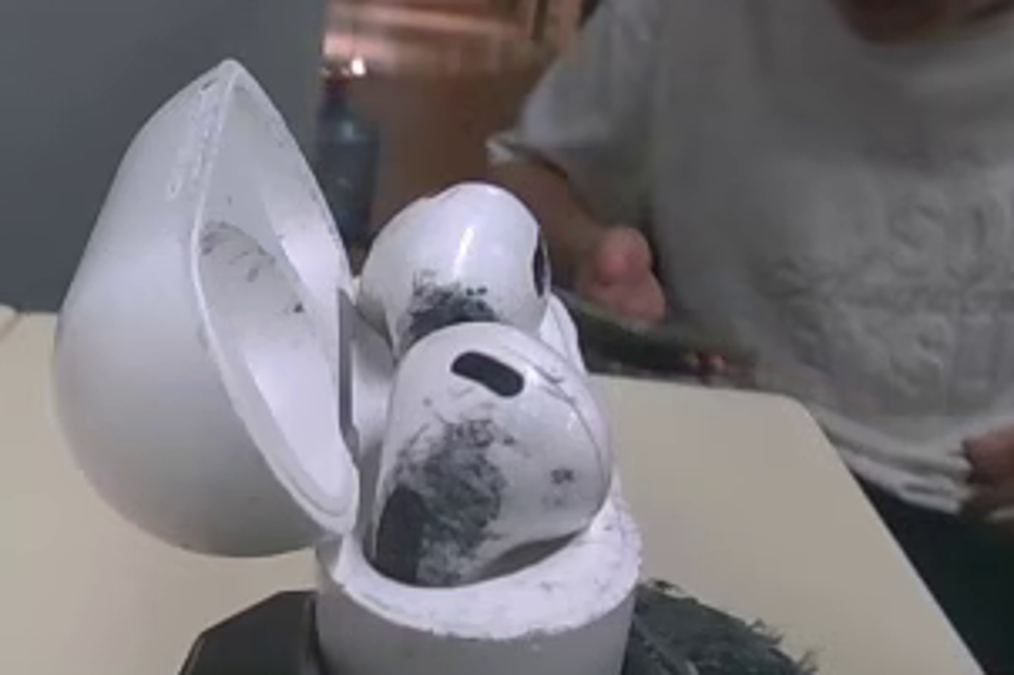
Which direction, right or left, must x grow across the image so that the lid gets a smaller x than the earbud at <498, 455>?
right
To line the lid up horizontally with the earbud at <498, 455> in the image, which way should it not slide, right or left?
left
